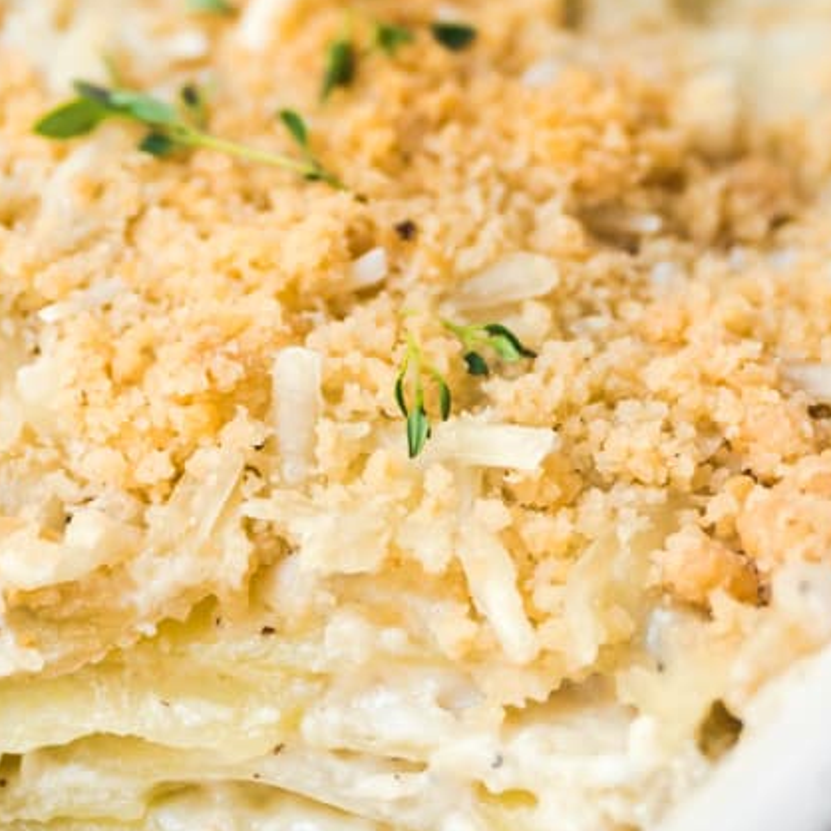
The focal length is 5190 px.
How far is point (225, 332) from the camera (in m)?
0.368
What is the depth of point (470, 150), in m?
0.384
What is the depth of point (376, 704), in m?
0.372
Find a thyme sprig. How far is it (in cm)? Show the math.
Position in the image: (179, 128)
Opposite edges: (40, 114), (340, 177)
Span in the image = sqrt((340 - 40)^2 + (177 - 114)^2) = 307 px
Real span ≈ 2.3 cm
Distance from the camera = focal length * real span / span in the image = 5190 * 2.3 / 307 = 38.9 cm
